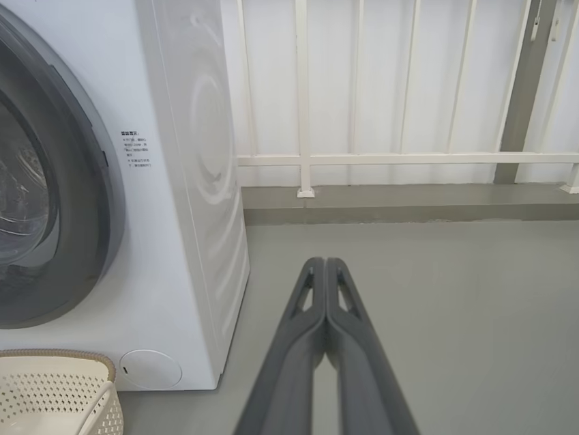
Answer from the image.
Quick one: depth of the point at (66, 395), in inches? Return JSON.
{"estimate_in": 23.0}

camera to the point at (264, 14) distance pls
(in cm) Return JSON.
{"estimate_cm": 105.1}

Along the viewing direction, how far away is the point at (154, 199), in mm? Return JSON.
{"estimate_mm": 448}

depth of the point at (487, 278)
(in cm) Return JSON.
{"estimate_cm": 87.2}

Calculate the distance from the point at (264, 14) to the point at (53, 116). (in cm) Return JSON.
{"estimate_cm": 88.4}

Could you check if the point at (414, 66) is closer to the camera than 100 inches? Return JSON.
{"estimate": true}

